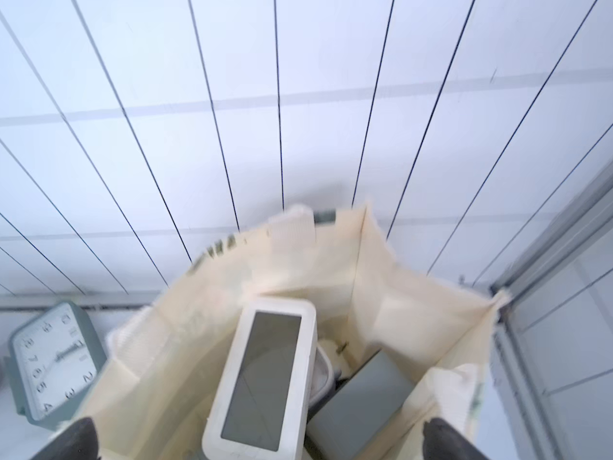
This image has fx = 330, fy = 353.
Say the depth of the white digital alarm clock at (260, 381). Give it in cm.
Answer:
24.3 cm
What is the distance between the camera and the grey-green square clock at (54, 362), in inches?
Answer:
15.3 in
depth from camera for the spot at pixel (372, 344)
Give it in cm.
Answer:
31.7 cm
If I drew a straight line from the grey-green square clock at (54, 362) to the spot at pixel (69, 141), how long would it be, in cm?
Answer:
29.2 cm
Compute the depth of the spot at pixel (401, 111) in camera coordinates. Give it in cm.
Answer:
29.3 cm
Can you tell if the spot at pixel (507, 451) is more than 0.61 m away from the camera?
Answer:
no
